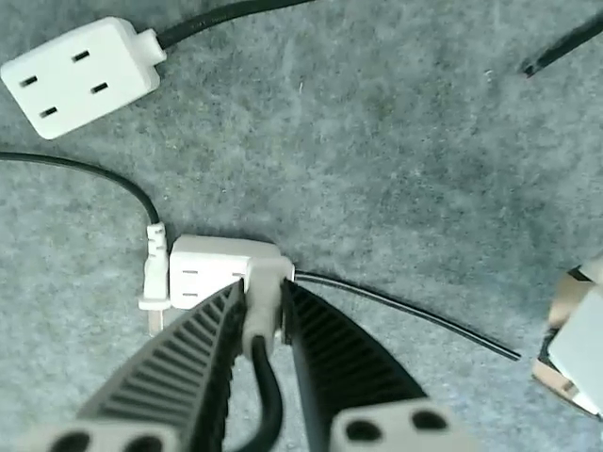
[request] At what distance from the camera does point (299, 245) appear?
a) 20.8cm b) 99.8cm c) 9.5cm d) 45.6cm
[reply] a
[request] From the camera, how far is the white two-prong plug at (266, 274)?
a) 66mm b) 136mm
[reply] b
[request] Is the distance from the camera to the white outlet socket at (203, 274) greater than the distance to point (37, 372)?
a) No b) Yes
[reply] a
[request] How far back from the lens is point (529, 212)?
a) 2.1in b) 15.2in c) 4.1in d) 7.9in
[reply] d
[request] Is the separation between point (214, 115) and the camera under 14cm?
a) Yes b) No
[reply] b
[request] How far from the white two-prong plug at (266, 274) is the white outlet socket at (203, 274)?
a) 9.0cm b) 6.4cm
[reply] b
